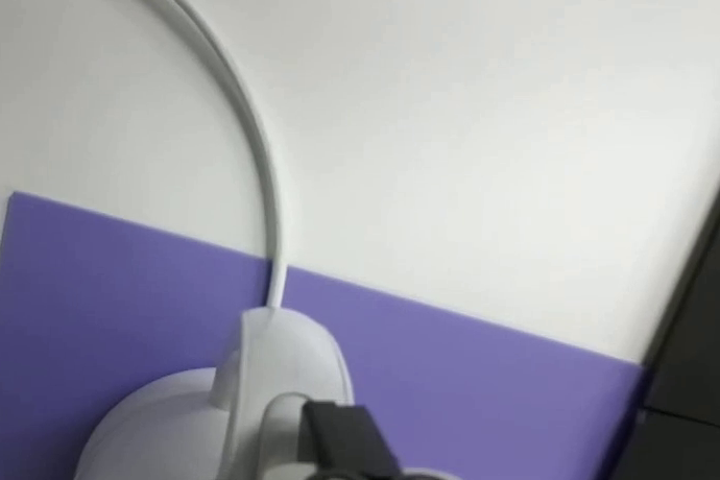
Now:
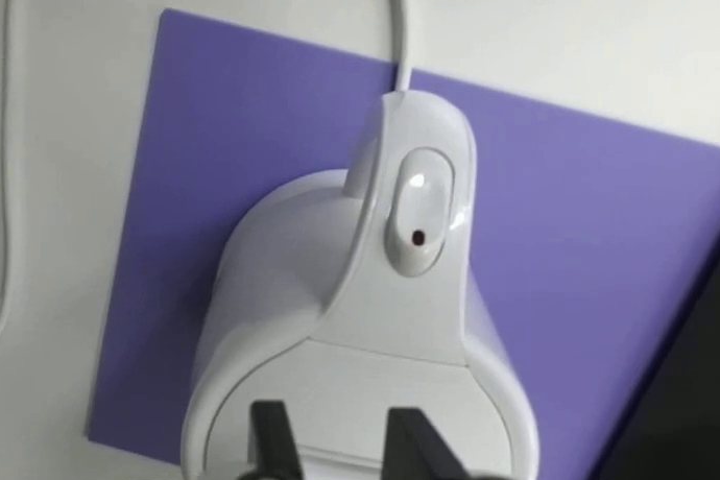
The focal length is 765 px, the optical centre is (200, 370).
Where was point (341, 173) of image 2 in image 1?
[210, 376]
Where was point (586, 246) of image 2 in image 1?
[477, 453]
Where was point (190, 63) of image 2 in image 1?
[42, 250]
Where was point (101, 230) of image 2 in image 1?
out of view
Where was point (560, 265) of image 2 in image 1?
[451, 472]
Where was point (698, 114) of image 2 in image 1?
[578, 321]
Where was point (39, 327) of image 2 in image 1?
out of view
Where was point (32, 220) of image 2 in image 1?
out of view
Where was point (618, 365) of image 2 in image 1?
out of view
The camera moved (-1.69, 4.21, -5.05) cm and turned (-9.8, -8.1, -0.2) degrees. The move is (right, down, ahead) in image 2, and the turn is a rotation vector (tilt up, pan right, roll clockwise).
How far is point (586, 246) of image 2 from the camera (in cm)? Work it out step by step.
In image 1: (477, 453)
Lens distortion: small
Corrected for the turn = (477, 453) rotated by (9.8, 8.1, 0.2) degrees = (605, 324)
Parallax in y = 324 - 246 = 78 px
Pixels from centre = 324 - 370 = -46 px
Depth = (focal length * move down - pixels from centre * move ahead) / parallax = (765 * 4.21 - (-46) * (-5.05)) / 78 = (3220.65 - 232.3) / 78 = 2988.35 / 78 = 38.3 cm
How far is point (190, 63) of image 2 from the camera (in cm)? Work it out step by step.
In image 1: (42, 250)
Lens distortion: small
Corrected for the turn = (42, 250) rotated by (9.8, 8.1, 0.2) degrees = (149, 114)
Parallax in y = 114 - 63 = 51 px
Pixels from centre = 114 - 370 = -256 px
Depth = (focal length * move down - pixels from centre * move ahead) / parallax = (765 * 4.21 - (-256) * (-5.05)) / 51 = (3220.65 - 1292.8) / 51 = 1927.85 / 51 = 37.8 cm
